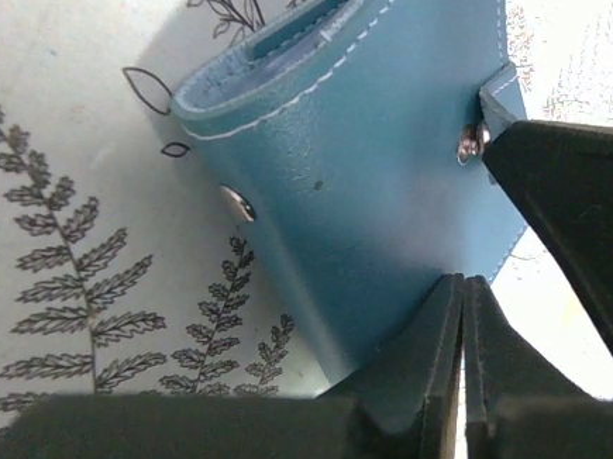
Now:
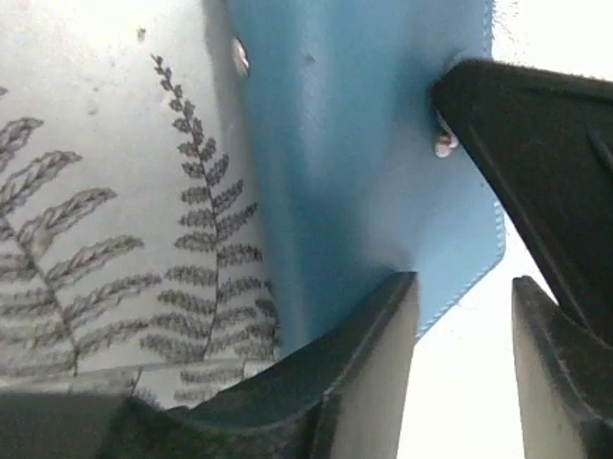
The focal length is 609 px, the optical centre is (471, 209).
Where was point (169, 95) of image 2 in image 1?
out of view
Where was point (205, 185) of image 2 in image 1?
[55, 239]
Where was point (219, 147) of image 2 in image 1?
[76, 184]
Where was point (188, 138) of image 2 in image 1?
[17, 177]
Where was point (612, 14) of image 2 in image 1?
out of view
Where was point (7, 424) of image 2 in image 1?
on the gripper
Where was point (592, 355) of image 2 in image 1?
on the gripper
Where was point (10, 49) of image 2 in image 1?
out of view
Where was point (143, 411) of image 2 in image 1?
on the gripper
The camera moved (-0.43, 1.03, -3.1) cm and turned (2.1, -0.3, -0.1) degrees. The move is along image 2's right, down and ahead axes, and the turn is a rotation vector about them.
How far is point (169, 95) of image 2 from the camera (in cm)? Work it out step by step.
Same point in image 1: out of view, so can't triangulate
Depth by eye ≈ 9.4 cm
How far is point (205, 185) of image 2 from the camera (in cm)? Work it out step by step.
Same point in image 1: (55, 239)
Lens distortion: small
Without the rotation = (55, 239) rotated by (-2.1, 0.3, 0.1) degrees = (59, 261)
Shift in x = 59 - 205 = -146 px
Pixels from centre = 59 - 471 = -412 px
Depth = (focal length * move right - pixels from centre * move ahead) / shift = (609 * (-0.43) - (-412) * (-3.1)) / (-146) = (-261.87 - 1277.2) / (-146) = -1539.07 / (-146) = 10.5 cm
